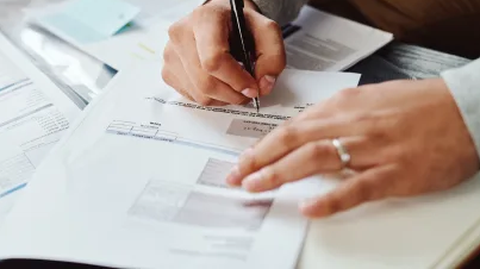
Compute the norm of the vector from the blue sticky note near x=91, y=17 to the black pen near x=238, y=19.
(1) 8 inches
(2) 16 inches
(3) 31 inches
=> (1)
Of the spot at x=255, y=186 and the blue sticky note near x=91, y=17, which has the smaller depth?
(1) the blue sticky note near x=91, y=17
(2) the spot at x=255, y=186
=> (2)
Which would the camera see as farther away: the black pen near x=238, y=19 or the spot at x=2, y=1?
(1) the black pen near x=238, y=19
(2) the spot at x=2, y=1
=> (2)
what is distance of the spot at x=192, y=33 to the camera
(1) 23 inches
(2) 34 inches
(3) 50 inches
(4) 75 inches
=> (2)
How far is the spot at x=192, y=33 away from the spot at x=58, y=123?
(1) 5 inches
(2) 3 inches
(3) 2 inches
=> (1)
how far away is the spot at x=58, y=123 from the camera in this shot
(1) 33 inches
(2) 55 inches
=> (1)
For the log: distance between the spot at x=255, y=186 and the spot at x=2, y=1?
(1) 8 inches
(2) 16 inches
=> (2)
